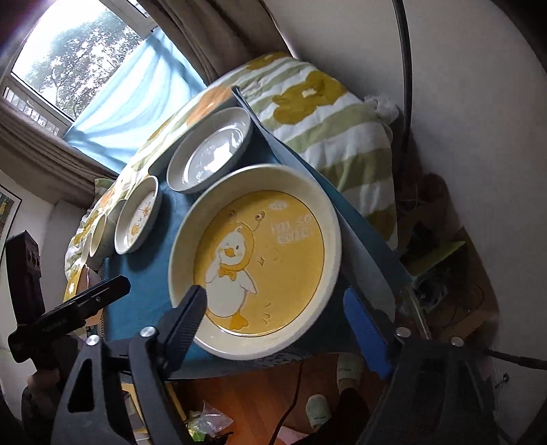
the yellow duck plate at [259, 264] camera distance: 21 centimeters
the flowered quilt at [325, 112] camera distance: 49 centimeters
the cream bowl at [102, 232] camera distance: 36 centimeters
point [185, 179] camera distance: 33 centimeters
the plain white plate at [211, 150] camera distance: 34 centimeters
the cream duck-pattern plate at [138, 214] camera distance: 40 centimeters
